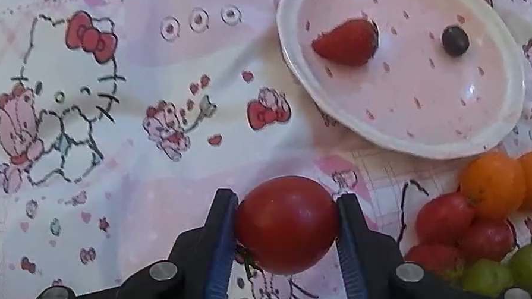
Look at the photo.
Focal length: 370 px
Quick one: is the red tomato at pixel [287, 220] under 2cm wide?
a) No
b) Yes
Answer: a
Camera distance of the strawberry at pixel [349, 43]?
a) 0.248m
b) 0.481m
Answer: a
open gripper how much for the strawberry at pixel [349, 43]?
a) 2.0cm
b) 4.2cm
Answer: b
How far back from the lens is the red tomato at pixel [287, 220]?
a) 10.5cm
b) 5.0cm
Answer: a
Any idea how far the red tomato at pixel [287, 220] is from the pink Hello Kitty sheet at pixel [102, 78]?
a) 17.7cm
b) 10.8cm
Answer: a
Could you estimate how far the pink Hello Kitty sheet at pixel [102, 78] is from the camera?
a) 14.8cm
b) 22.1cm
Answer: b
